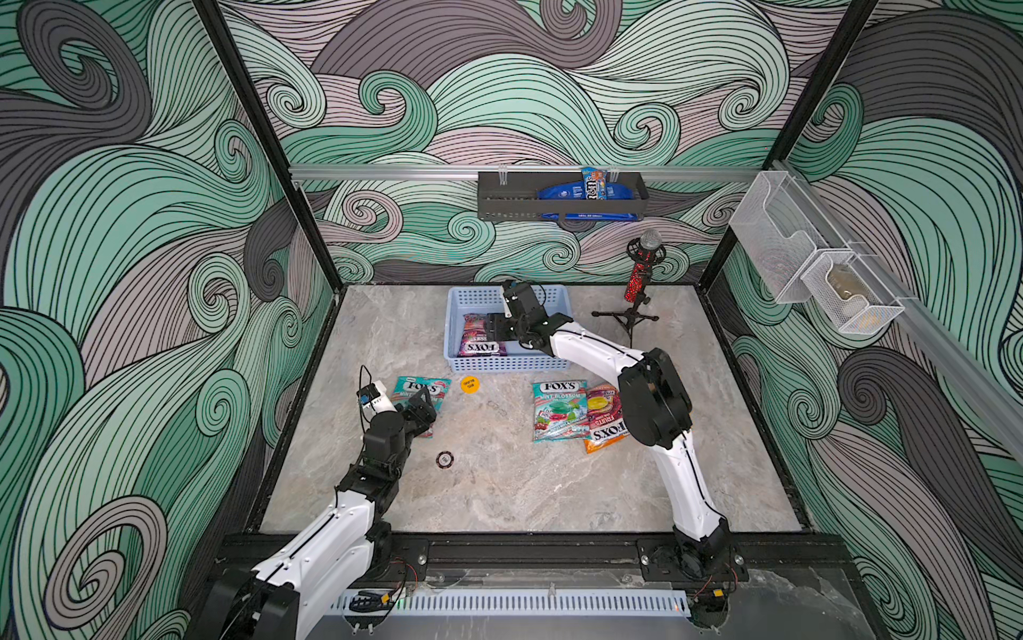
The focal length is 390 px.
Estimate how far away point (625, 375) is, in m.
0.581
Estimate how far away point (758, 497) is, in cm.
83.0
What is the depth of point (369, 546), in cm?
62.5
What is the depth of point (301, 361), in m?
1.071
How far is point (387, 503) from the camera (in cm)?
63.5
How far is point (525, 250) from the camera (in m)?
1.191
